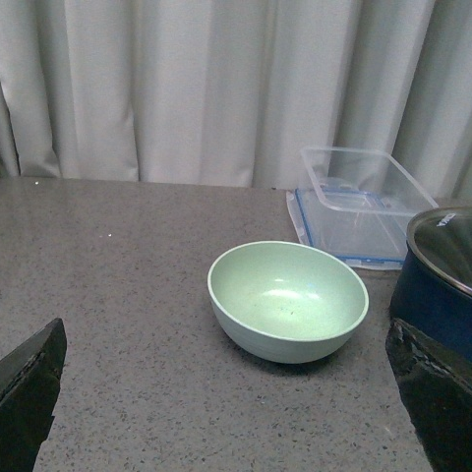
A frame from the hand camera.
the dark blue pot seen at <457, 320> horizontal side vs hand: Right
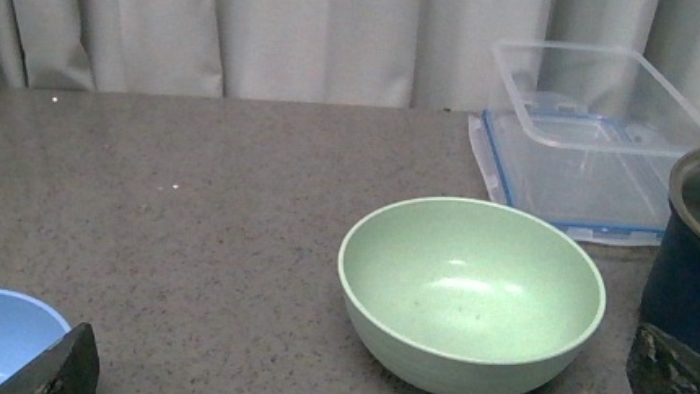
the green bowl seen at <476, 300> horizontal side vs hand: Right
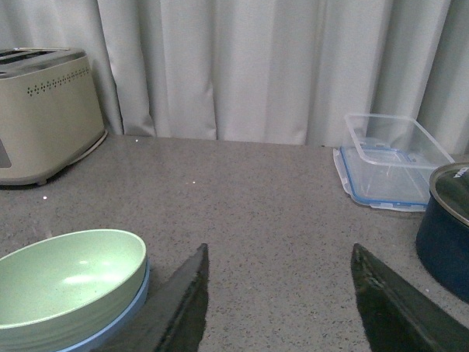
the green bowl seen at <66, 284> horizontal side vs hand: Left
